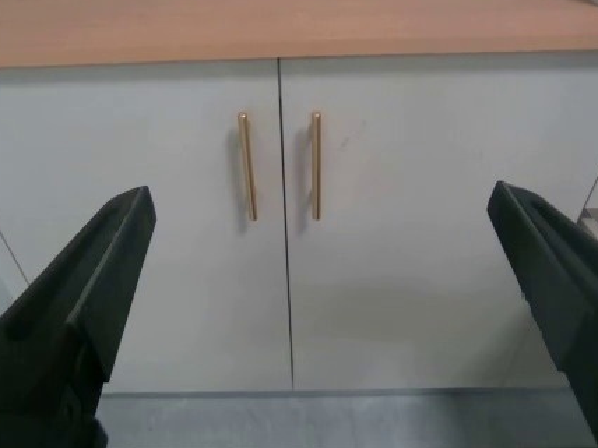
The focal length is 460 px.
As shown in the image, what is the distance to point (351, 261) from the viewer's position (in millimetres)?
670

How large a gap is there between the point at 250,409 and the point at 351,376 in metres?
0.262

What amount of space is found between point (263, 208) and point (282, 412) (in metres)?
0.579

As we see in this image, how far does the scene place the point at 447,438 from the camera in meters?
0.930

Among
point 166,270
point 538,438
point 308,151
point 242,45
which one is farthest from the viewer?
point 538,438

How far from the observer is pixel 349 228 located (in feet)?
2.058

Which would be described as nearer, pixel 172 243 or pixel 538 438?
pixel 172 243

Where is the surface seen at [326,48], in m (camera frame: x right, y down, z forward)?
(0.028, -0.178, 0.454)

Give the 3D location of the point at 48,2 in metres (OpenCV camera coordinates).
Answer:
(-0.348, -0.308, 0.607)

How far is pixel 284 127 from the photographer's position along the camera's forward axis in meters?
0.522

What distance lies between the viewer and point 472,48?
1.507 ft

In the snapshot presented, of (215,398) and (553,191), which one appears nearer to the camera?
(553,191)

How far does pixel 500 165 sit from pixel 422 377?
490 mm

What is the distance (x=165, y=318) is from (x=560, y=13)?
70.6 centimetres

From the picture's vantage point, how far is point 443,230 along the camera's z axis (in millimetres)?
636

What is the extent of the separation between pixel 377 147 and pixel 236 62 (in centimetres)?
19.3

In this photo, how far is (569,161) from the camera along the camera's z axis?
0.565 metres

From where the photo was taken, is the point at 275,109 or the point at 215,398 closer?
the point at 275,109

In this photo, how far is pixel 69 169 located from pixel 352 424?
2.493 feet

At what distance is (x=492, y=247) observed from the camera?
25.76 inches

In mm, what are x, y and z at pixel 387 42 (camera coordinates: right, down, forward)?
(90, -184, 453)

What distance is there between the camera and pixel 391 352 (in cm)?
82.5

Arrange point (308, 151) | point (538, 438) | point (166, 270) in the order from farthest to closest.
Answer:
point (538, 438), point (166, 270), point (308, 151)
